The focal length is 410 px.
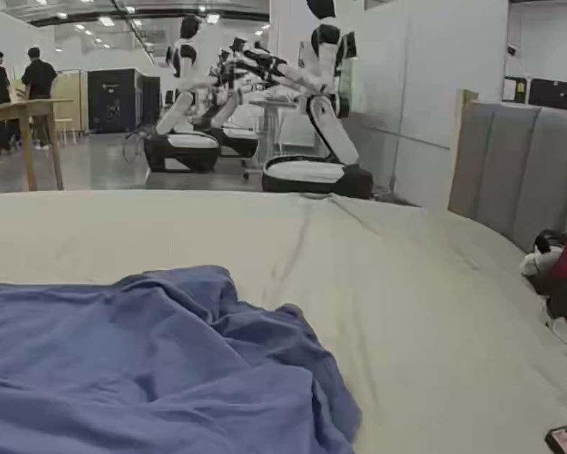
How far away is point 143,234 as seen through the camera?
2.321 feet

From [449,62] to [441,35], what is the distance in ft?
0.773

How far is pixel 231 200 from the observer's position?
1.022 meters

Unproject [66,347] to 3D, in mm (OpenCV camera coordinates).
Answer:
(-210, 113, 342)

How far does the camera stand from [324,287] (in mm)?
566

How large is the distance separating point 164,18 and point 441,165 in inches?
256.45

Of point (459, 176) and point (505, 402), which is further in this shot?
point (459, 176)

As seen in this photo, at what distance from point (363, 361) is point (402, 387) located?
50 millimetres

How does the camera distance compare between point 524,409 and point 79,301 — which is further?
point 79,301

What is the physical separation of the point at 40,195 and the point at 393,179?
9.579ft

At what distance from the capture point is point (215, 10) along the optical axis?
745.5 cm

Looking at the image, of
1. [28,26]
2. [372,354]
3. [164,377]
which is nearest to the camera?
[164,377]

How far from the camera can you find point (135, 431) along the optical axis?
24.2 centimetres

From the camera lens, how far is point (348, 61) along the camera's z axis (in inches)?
104.14

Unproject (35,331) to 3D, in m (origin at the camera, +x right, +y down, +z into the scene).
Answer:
(-0.257, 0.102, 0.357)

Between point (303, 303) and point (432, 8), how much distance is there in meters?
3.088

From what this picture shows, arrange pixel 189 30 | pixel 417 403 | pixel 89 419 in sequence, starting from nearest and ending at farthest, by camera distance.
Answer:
1. pixel 89 419
2. pixel 417 403
3. pixel 189 30

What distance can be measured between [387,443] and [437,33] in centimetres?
316.3

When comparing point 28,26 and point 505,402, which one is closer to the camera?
point 505,402

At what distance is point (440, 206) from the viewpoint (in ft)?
9.565

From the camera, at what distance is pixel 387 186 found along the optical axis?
3.492 meters

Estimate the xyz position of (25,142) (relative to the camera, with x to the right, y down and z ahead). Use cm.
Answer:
(-118.7, -46.4, 166.3)

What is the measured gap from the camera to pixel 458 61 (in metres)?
2.626
